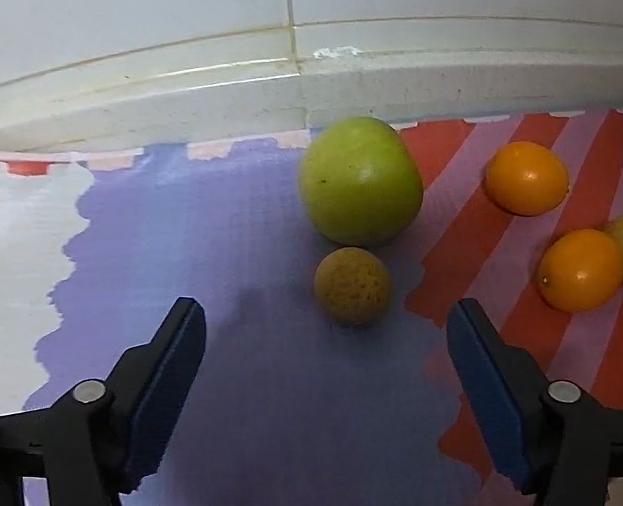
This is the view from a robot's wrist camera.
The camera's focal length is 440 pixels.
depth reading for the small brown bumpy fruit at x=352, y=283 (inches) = 5.6
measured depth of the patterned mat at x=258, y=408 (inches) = 5.5
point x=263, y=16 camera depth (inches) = 7.1
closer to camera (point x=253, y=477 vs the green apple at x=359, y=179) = point x=253, y=477
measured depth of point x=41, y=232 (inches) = 7.6
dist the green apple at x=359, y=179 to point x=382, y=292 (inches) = 1.5
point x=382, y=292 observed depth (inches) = 5.7
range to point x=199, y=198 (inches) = 7.7
